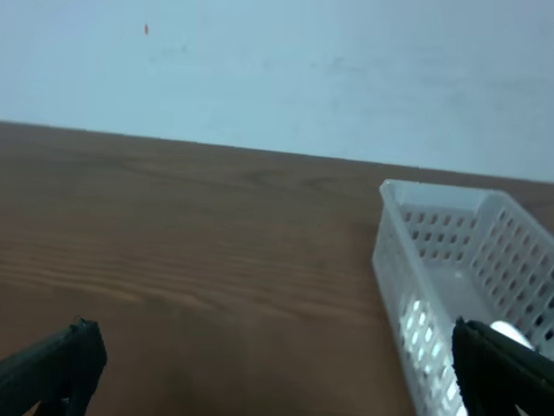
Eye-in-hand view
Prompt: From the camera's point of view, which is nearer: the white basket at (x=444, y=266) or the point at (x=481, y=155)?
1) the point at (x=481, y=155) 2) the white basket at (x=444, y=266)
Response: 2

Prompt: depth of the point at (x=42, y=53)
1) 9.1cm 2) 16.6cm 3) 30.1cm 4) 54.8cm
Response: 4

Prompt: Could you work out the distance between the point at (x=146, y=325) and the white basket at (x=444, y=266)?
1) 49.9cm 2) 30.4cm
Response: 2

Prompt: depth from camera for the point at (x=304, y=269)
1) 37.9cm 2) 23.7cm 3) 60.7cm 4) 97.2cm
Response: 1

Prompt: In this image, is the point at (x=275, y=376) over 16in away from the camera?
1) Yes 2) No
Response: 2

